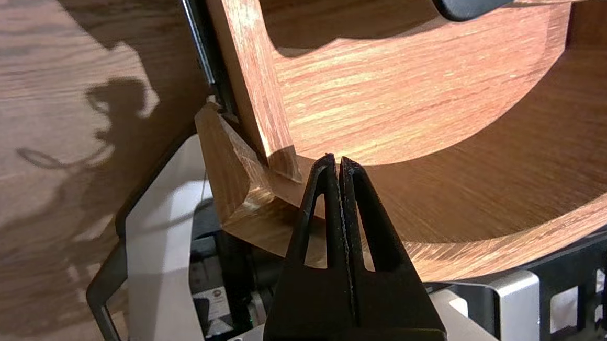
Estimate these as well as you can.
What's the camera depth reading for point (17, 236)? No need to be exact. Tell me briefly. 65 centimetres.
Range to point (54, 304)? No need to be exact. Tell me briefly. Approximately 72 centimetres.
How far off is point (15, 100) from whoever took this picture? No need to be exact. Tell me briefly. It's about 58 centimetres away.
